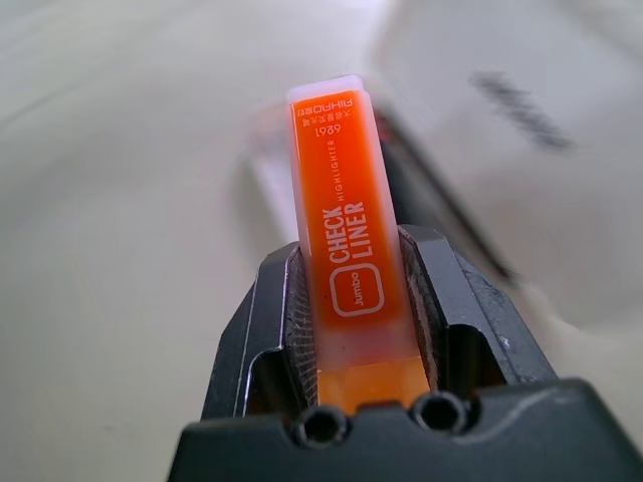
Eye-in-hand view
How distant is the surface at (239, 229) from the surface at (288, 122)? (Unit: m) No need to be exact.
0.12

From the camera, how far is the surface at (412, 334)? (Unit: m) No need to be exact.
0.09

What's the z-distance of the surface at (239, 229) from the camera? (Unit: m) No need to be exact.
0.22

At what distance from the camera does the surface at (298, 102) appear? (Unit: m) No need to be exact.
0.11

Who is nearer to the camera, the surface at (295, 359) or the surface at (335, 186)?
surface at (295, 359)

